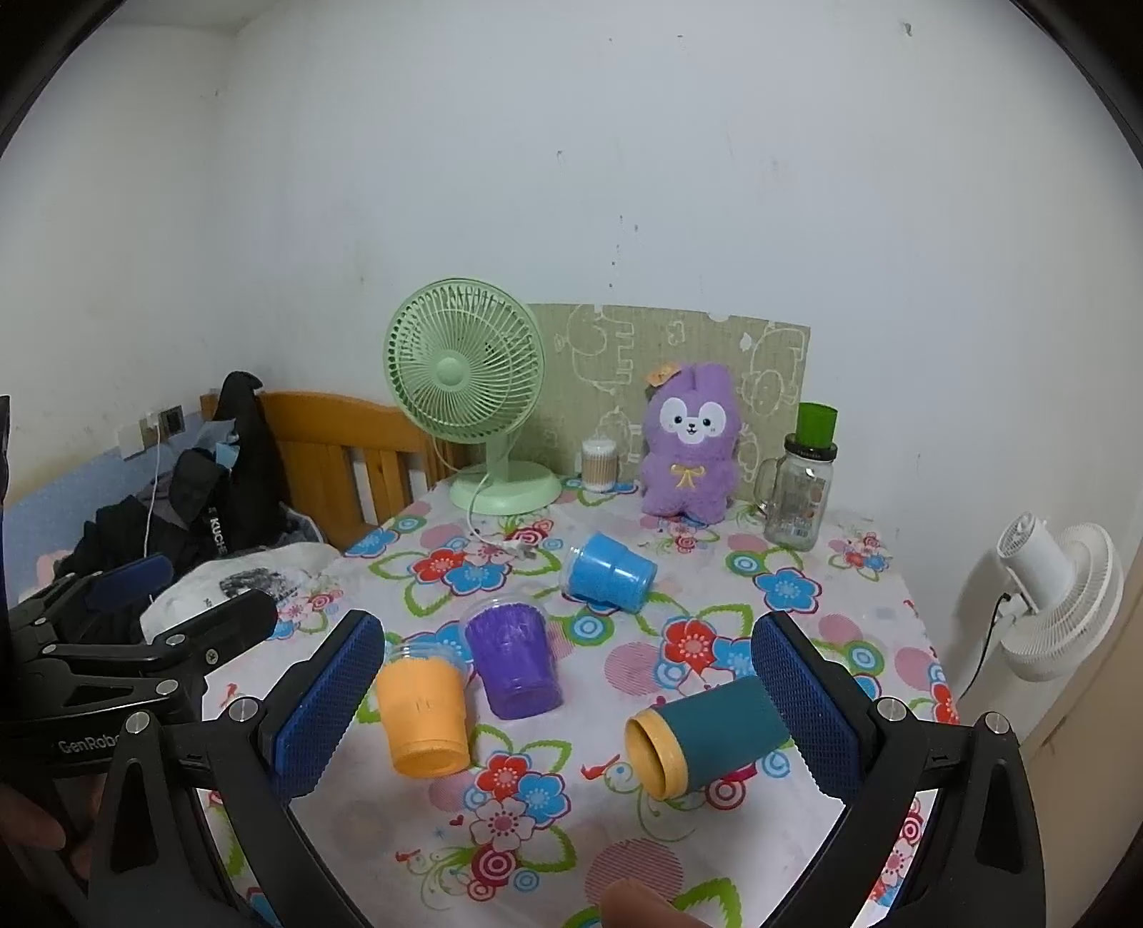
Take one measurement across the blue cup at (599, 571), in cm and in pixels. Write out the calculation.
Real span ≈ 8.0 cm
Opposite edges: (570, 560), (648, 591)
Span in the image = sqrt((648 - 570)^2 + (591 - 560)^2) = 84 px
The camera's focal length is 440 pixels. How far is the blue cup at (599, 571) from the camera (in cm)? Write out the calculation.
Depth = focal length * real span / span in the image = 440 * 8.0 / 84 = 41.9 cm
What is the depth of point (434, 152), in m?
0.584
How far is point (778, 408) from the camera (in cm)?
60.2
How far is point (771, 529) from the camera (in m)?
0.544
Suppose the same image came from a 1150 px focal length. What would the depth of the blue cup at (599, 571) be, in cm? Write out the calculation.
Depth = focal length * real span / span in the image = 1150 * 8.0 / 84 = 109.5 cm
